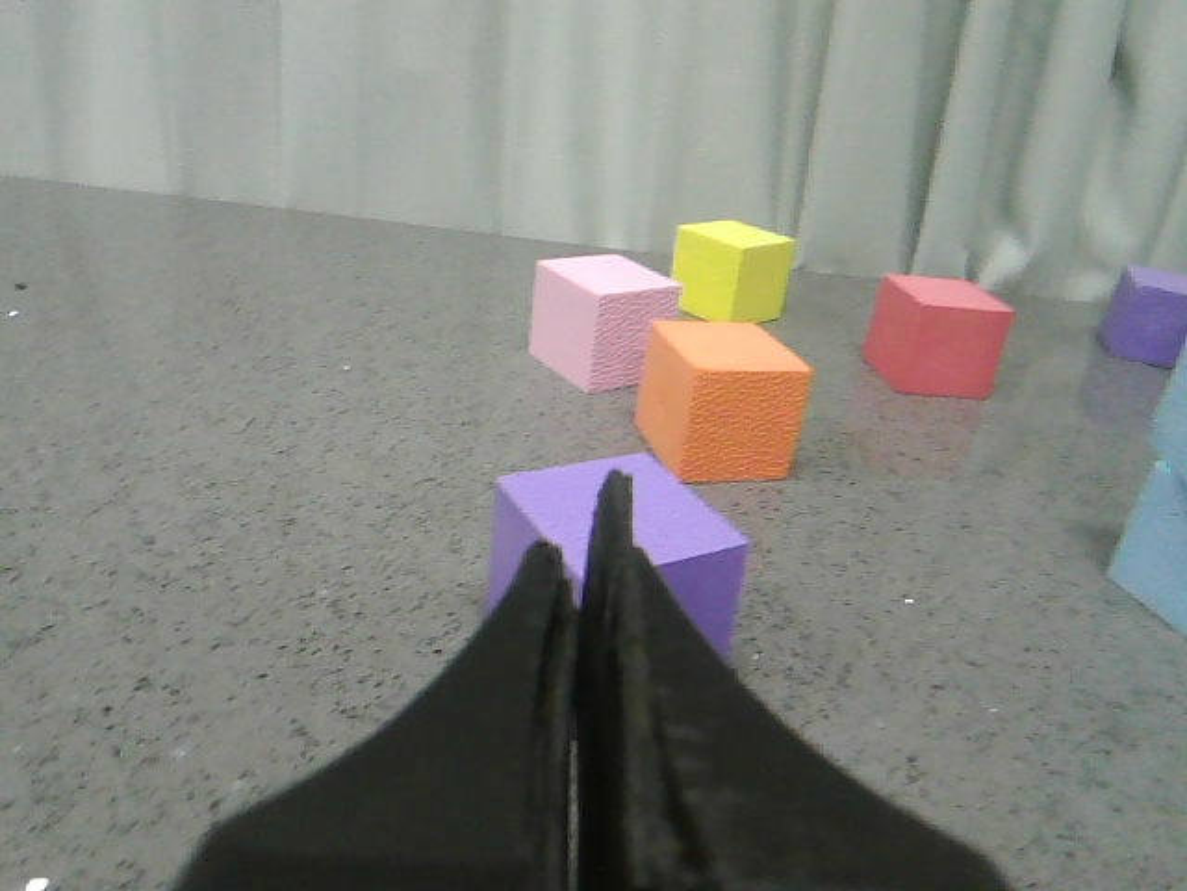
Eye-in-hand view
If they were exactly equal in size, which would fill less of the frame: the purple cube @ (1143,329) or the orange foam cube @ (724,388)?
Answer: The purple cube
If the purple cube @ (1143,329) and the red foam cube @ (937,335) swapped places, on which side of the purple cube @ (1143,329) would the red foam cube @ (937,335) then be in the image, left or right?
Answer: Right
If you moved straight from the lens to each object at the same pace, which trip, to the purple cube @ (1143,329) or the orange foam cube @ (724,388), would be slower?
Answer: The purple cube
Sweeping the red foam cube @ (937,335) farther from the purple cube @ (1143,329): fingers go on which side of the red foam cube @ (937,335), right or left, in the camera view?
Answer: Right
